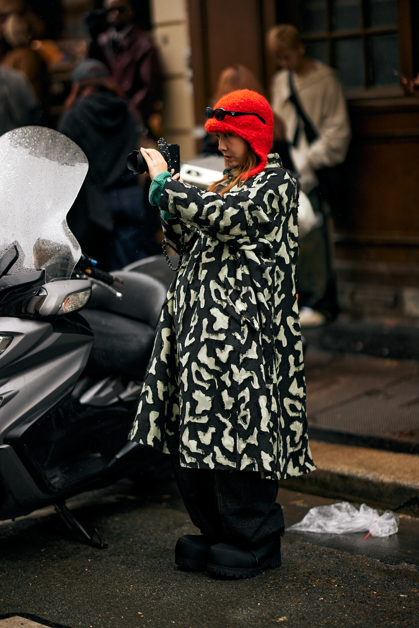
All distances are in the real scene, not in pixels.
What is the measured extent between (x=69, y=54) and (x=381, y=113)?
384cm

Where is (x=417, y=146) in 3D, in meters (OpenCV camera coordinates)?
(1.55, -1.25, 6.32)

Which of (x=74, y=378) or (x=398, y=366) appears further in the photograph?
(x=398, y=366)

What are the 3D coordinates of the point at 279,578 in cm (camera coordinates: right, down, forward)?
(26, 100, 320)

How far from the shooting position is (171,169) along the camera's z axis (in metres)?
3.09

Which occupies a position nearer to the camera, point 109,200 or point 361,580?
point 361,580

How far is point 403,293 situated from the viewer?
21.1 feet

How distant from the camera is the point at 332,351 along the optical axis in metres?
6.29

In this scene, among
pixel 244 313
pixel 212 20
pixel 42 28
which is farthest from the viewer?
pixel 42 28

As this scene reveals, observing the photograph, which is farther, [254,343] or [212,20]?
[212,20]

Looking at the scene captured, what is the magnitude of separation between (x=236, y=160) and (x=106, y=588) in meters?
1.67

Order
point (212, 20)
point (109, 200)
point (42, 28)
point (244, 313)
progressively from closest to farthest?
point (244, 313)
point (109, 200)
point (212, 20)
point (42, 28)

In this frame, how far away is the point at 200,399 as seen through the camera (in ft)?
9.95

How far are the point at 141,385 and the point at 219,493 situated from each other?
0.86 m

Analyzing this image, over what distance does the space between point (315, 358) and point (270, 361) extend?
122 inches

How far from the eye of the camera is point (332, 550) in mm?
3463

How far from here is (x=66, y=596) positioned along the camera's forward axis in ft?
10.2

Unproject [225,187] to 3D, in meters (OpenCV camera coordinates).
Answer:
(0.06, -0.47, 3.15)

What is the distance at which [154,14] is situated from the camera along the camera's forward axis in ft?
25.6

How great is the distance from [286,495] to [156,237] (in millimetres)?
2409

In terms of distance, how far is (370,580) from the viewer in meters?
3.16

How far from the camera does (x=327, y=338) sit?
21.0 feet

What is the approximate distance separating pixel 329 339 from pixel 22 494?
11.7 ft
